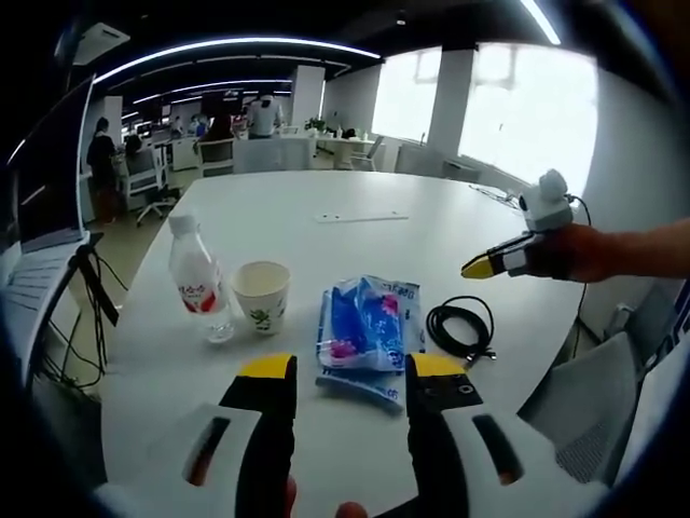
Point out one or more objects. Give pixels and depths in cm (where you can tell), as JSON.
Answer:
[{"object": "blue packet", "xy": [361, 329], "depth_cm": 25.9}, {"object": "black cable", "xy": [458, 327]}]

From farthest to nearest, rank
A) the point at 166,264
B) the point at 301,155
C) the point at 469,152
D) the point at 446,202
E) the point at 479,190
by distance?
the point at 469,152
the point at 479,190
the point at 301,155
the point at 446,202
the point at 166,264

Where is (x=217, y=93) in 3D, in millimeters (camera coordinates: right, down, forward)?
(-1938, -2361, 2186)

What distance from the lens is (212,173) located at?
200.0cm

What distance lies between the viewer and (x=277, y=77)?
16.309ft

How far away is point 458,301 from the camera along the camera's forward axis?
0.39 m

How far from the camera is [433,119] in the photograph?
9.300ft

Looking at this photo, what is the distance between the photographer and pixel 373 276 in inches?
15.04

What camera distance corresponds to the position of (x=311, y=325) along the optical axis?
0.31 meters

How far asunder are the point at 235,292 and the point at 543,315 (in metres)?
0.59

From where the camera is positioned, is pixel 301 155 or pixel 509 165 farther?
pixel 509 165

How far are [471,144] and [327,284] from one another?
3.10 m

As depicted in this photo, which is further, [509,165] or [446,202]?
[509,165]

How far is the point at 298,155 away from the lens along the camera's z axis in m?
1.15

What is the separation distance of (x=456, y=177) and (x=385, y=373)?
2.54m

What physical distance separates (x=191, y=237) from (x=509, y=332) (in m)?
0.49

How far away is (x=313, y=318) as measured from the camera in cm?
31.7

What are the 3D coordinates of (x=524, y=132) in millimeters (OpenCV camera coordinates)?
(1983, -1447, 1748)
